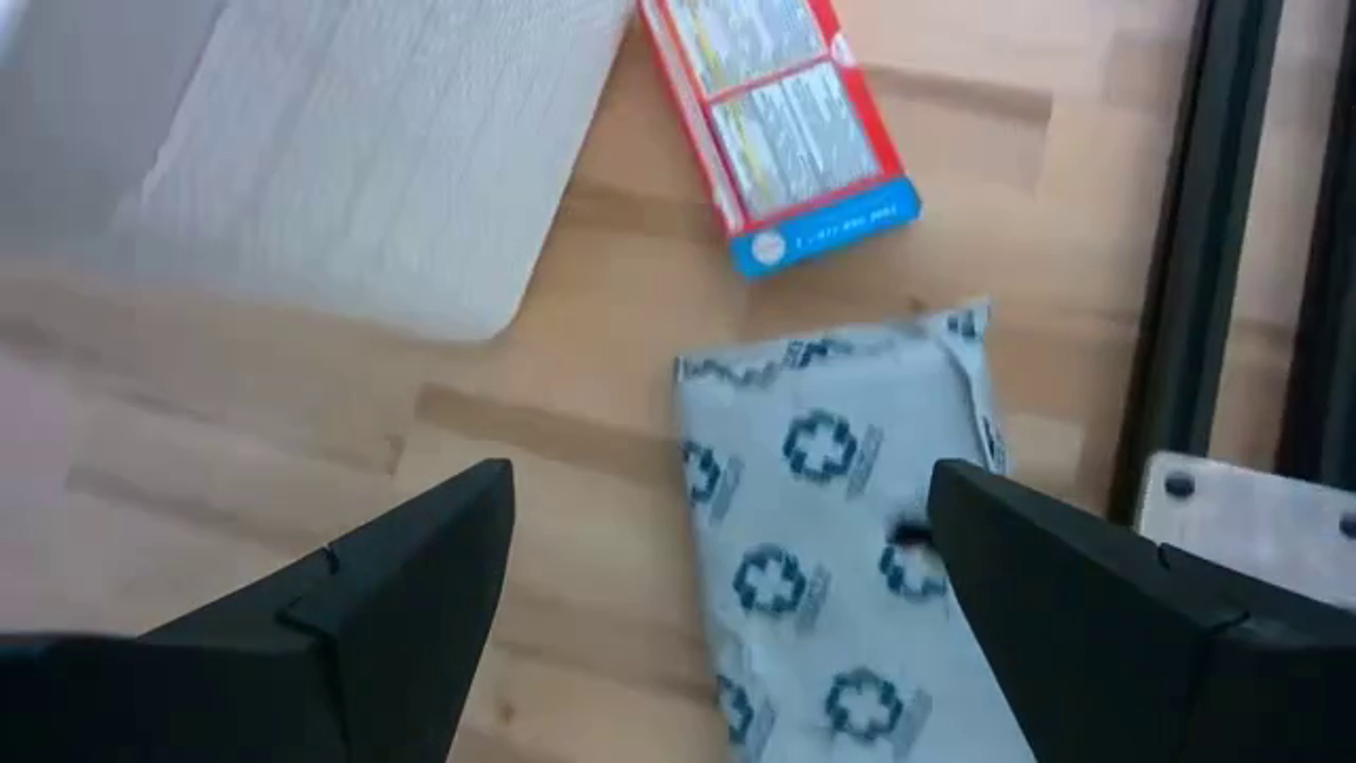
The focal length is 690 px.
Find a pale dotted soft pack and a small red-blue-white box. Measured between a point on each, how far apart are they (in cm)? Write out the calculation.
Pale dotted soft pack: at (850, 509), depth ≈ 23.2 cm
Small red-blue-white box: at (774, 117), depth ≈ 27.7 cm
Difference across the image ≈ 15.1 cm
Depth difference = 27.7 − 23.2 = 4.5 cm
Distance = √(difference across the image² + depth difference²) = √(15.1² + 4.5²) = 15.8 cm
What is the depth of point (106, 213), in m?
0.328
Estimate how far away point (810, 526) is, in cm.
23.5
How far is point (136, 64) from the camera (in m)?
0.332
